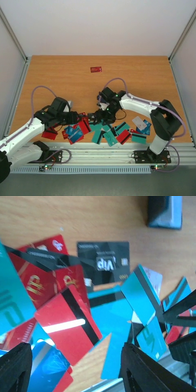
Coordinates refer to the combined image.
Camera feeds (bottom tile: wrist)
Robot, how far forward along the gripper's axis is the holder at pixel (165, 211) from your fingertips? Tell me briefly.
Approx. 17.7 cm.

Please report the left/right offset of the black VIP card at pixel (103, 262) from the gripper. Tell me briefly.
Something like 3.3 cm to the right.

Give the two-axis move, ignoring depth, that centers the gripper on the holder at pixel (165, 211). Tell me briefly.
Translate 11.9 cm to the right and 7.7 cm up.

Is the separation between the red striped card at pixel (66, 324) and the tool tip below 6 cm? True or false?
False.

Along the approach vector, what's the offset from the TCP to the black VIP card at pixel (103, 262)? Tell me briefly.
About 13.0 cm, forward only.

